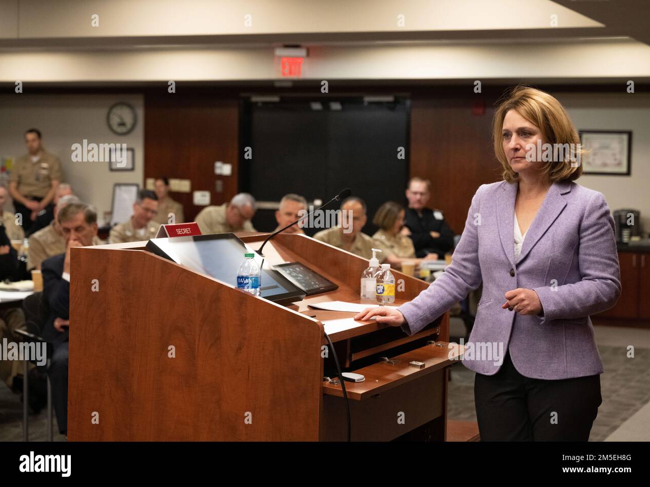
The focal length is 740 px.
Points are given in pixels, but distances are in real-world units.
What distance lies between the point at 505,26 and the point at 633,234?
3.67m

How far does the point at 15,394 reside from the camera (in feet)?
15.7

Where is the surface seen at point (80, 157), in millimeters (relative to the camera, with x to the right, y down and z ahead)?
(-3219, -1132, 9759)

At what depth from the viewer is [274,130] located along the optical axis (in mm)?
9242

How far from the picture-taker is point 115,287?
2.38 meters

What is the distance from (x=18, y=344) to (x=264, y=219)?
497 cm

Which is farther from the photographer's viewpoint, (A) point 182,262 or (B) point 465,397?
(B) point 465,397

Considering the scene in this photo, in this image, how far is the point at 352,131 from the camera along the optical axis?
909 centimetres

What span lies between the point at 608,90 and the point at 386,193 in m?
2.75

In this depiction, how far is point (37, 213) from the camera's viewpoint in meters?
9.39

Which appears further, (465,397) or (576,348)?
(465,397)

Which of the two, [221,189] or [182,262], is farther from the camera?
[221,189]

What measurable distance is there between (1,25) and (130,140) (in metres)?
3.48

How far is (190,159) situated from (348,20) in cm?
417

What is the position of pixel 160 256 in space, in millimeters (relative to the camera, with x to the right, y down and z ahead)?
(-523, 41, 2360)

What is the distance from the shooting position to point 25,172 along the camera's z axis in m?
9.54

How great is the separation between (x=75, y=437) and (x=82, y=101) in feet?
26.4

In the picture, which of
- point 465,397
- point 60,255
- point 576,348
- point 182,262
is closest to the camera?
point 576,348

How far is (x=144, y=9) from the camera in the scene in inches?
234

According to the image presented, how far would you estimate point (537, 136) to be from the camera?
1948mm

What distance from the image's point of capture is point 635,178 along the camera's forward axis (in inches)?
325

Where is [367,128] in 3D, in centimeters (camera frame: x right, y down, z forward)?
(52, -141, 904)

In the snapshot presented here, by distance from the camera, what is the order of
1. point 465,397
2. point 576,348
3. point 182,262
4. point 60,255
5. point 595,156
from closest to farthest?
point 576,348 < point 182,262 < point 60,255 < point 465,397 < point 595,156
